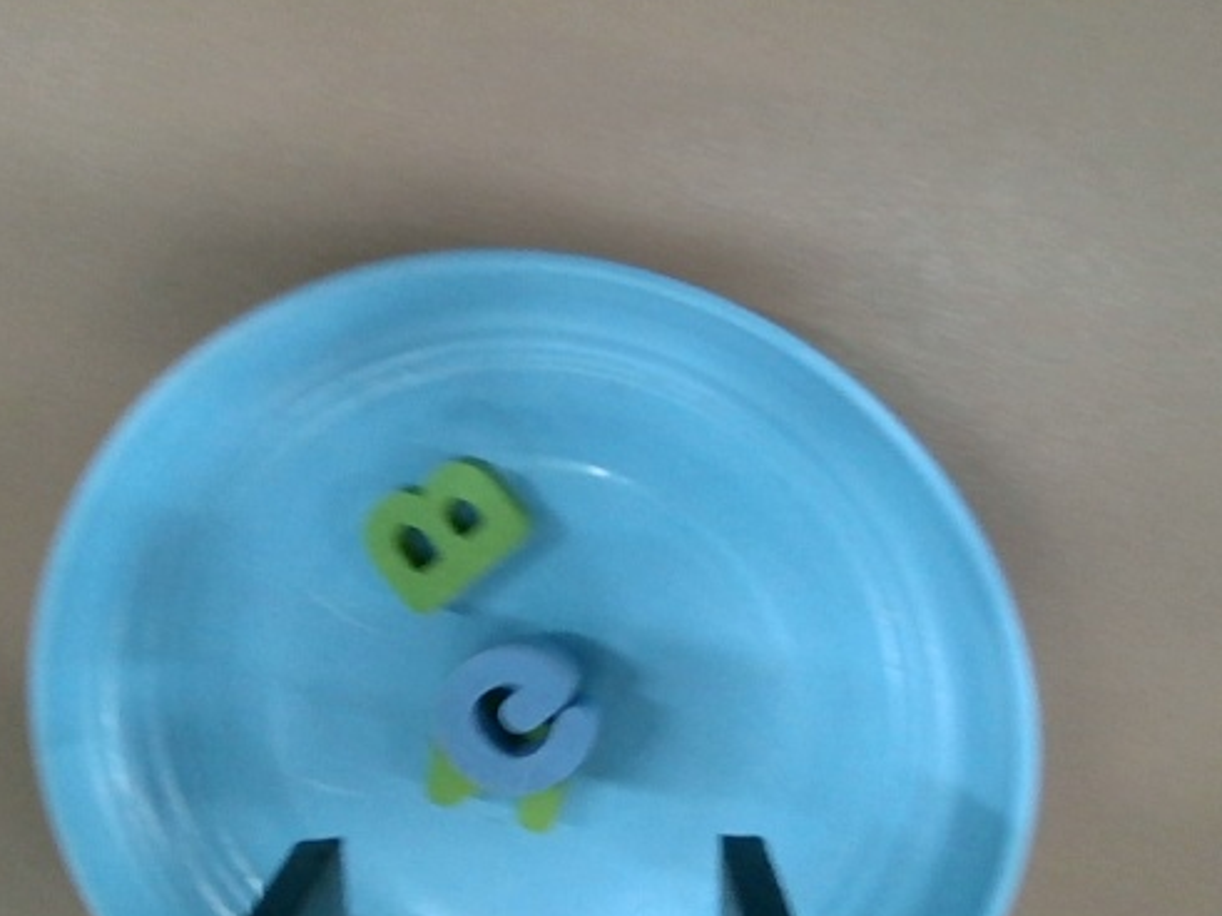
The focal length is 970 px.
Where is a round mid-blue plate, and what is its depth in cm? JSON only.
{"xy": [772, 588], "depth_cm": 18.8}
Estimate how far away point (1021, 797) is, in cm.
17.8
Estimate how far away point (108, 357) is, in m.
0.202
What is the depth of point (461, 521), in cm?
19.2
